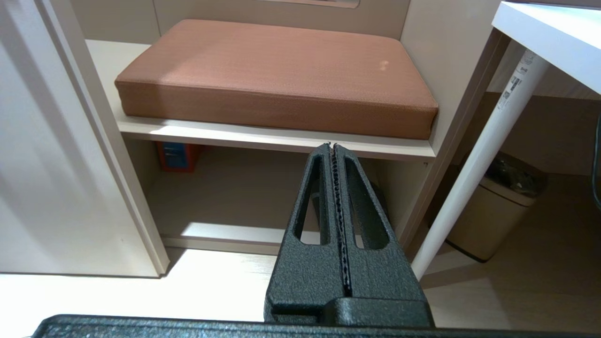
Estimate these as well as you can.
Tell me the distance between the camera and pixel (496, 108).
1: 24.3 centimeters 2: 71.8 centimeters 3: 50.0 centimeters 4: 34.9 centimeters
=> 3
Which is at less depth: the beige bin located at (492, 220) or pixel (72, 199)?
1: the beige bin located at (492, 220) 2: pixel (72, 199)
=> 2
Give me the depth of pixel (525, 299).
1: 186.8 centimeters 2: 18.9 centimeters 3: 87.1 centimeters 4: 40.6 centimeters
=> 3
Give me the depth of pixel (517, 51).
1: 49.8 centimeters 2: 34.2 centimeters 3: 23.5 centimeters
=> 1
Which is closer to where the photo was taken from, pixel (435, 250) or pixel (133, 30)?
1: pixel (133, 30) 2: pixel (435, 250)
=> 2
